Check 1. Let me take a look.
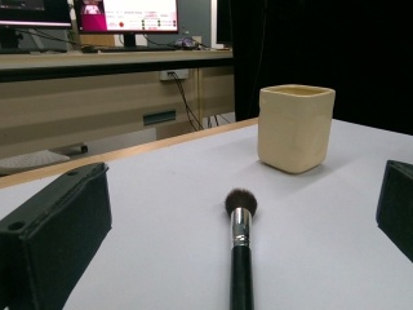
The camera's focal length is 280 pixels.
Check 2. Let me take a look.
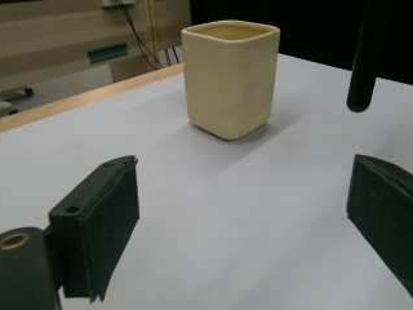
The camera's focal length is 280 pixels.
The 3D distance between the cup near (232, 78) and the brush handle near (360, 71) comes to 112 mm.
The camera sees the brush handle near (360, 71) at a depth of 188 mm.
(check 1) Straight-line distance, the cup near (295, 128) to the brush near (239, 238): 181 mm.
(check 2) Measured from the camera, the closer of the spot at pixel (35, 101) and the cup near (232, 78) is the cup near (232, 78).
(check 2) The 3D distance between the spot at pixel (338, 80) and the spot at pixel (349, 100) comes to 295 mm.
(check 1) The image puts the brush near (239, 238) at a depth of 235 mm.
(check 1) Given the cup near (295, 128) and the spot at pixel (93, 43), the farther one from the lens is the spot at pixel (93, 43).
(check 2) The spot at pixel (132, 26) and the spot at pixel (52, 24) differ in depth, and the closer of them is the spot at pixel (52, 24).
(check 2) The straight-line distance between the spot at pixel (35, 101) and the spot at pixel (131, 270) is 1967 mm.
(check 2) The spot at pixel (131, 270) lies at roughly 189 mm from the camera.
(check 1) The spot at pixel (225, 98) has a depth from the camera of 1853 mm.
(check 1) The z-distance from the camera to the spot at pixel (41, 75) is 977 mm.
